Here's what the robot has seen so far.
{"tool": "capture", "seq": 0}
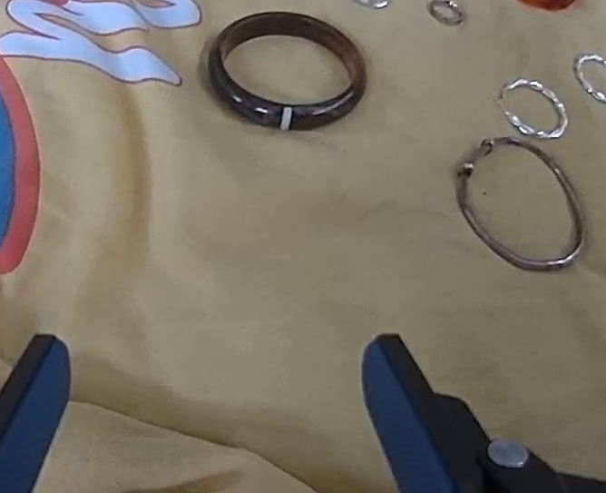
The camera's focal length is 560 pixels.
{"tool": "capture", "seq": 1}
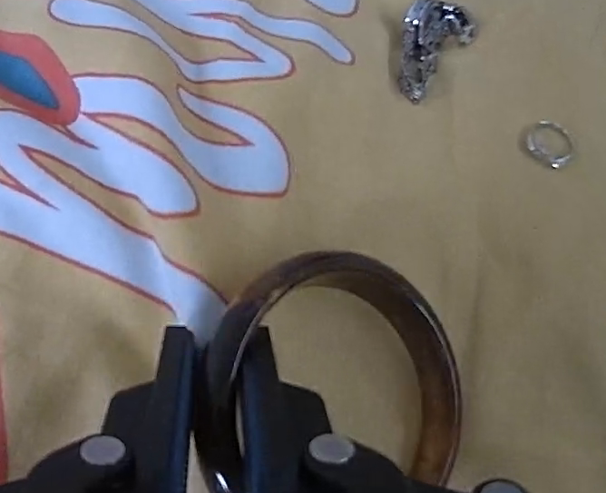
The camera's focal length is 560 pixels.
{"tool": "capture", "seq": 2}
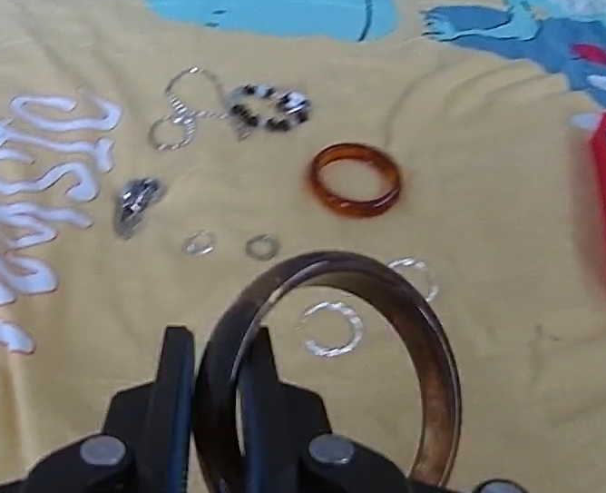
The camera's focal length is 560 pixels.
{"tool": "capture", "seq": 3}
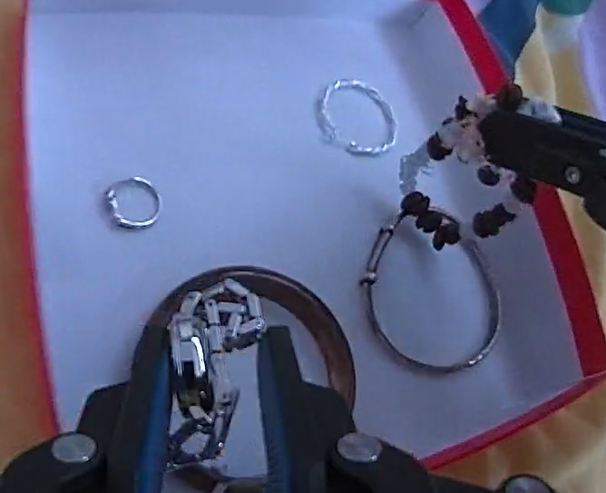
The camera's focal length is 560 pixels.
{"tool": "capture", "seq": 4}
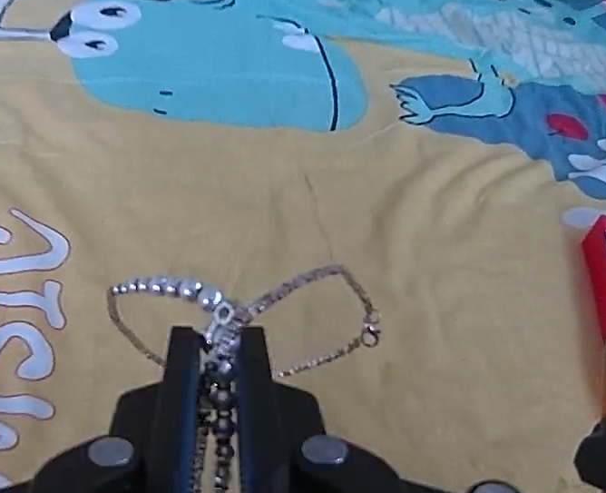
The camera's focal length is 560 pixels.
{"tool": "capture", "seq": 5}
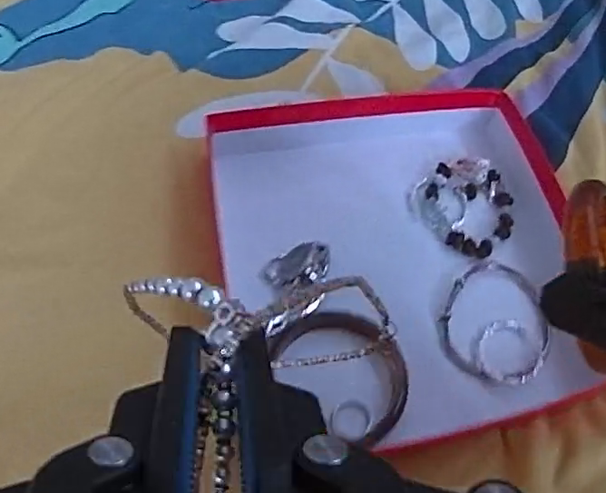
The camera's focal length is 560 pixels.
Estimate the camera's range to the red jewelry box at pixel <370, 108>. Roughly 34.6 centimetres.
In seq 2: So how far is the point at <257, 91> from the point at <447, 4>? Roughly 33.4 centimetres.
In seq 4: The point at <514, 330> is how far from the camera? Roughly 41.4 centimetres.
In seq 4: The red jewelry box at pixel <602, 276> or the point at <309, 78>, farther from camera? The point at <309, 78>.
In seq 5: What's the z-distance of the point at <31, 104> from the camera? Roughly 36.4 centimetres.
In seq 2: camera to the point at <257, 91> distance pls Roughly 50.8 centimetres.
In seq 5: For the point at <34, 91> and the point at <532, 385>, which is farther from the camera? The point at <34, 91>.
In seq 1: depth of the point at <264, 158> Roughly 17.1 centimetres.
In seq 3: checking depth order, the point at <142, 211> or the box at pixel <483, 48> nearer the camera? The point at <142, 211>.
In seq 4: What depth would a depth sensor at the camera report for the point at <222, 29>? Roughly 64.2 centimetres.
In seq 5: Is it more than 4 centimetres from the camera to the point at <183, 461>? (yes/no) Yes.
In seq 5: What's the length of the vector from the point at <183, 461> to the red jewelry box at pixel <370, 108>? Roughly 29.7 centimetres.
